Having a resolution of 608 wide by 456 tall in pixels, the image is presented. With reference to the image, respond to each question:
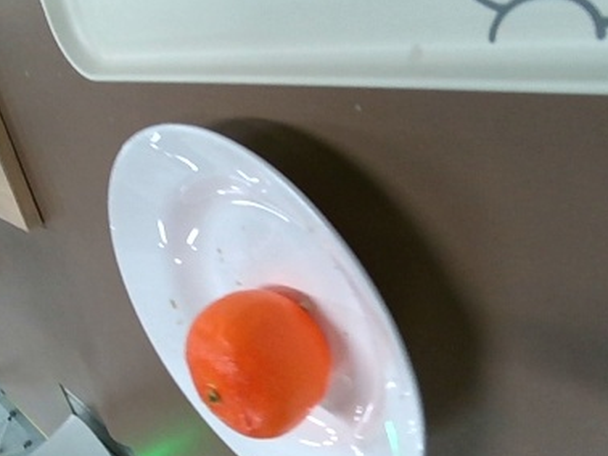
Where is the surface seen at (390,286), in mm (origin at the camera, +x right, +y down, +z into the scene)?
(35, 25, 264)

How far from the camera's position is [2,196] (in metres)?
0.56

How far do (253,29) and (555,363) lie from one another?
0.17 meters

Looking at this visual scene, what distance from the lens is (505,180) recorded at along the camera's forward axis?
204 mm

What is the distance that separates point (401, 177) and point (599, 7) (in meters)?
0.09

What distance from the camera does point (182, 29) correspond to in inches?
11.28

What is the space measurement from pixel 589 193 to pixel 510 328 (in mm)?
61

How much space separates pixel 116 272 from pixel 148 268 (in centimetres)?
11.8

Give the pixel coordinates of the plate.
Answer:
(200,233)

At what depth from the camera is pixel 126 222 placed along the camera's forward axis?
1.152 ft

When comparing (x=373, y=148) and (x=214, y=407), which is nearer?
(x=373, y=148)

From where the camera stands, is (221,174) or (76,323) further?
(76,323)

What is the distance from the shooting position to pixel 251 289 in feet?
1.01

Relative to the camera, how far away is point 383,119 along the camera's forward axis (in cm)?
23.0

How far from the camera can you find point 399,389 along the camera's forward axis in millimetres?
241

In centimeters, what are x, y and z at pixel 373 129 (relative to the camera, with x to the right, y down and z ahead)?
(2.5, -3.6, 23.5)

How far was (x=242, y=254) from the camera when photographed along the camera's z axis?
12.87 inches
